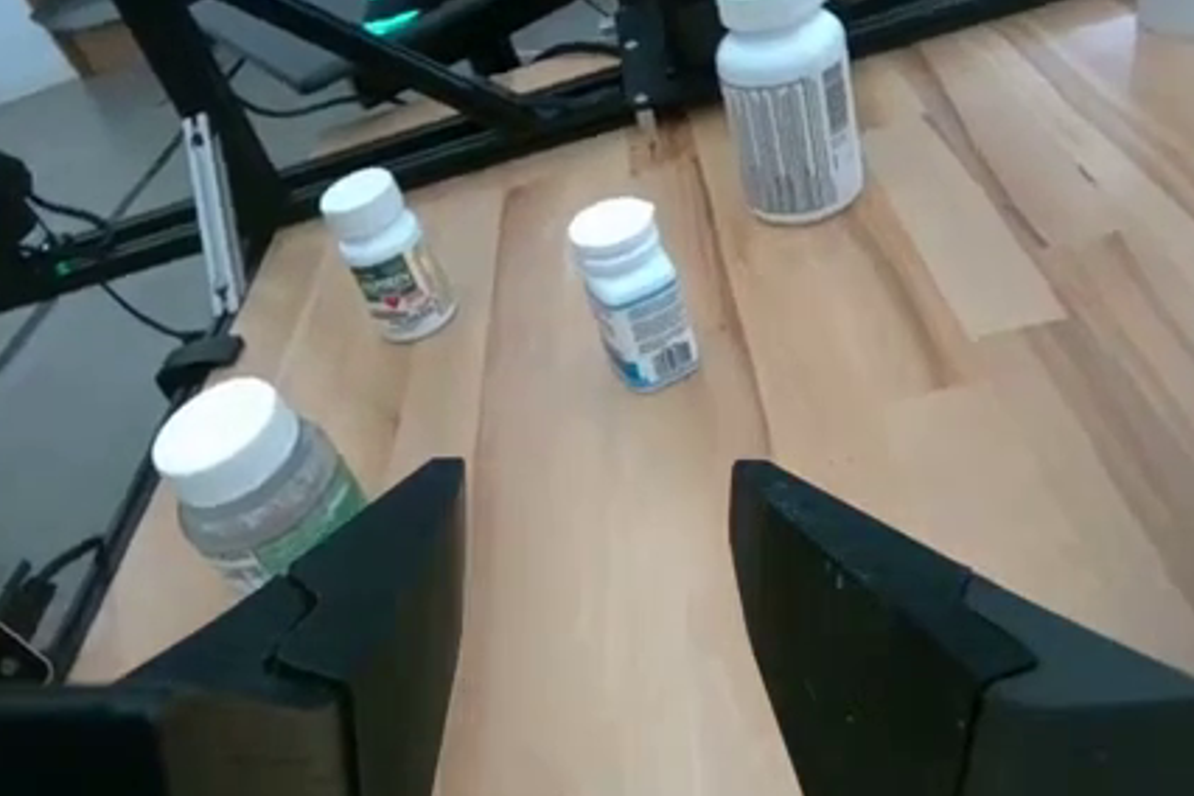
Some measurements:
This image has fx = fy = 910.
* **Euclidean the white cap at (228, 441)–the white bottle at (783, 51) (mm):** 318
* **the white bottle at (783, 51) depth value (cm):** 44.5
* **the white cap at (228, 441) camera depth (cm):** 31.5
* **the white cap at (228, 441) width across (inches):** 1.8
